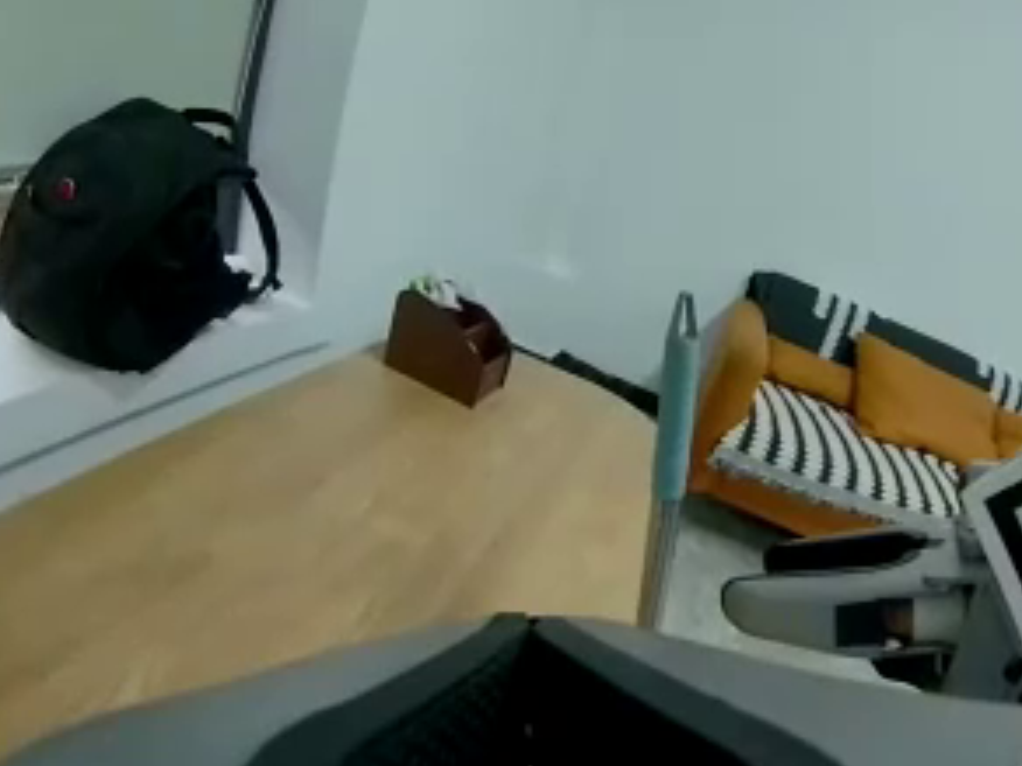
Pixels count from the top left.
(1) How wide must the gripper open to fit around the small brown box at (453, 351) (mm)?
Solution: 121 mm
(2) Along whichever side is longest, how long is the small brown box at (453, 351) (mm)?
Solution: 174 mm
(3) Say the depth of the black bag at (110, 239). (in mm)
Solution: 543 mm
